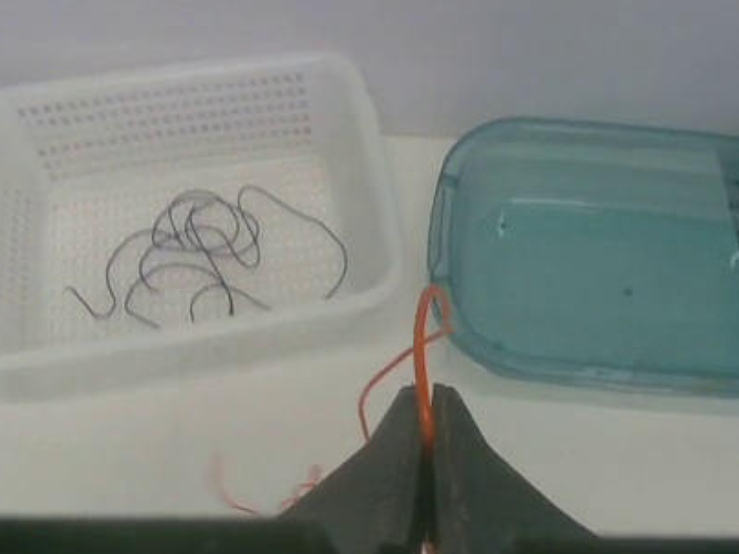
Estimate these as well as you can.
Along the camera's viewing axis, the spot at (394,388) is 61 cm out.
In this image, the depth of the spot at (507,61) is roughly 66 cm.
Straight-line distance, the spot at (401,6) to the spot at (222,514): 44 cm.
In camera coordinates, the spot at (613,277) has a depth of 67 cm.
The distance of the spot at (394,388) from the spot at (507,61) is about 32 cm.
The distance from the camera to the spot at (443,415) comes out to 12 cm.
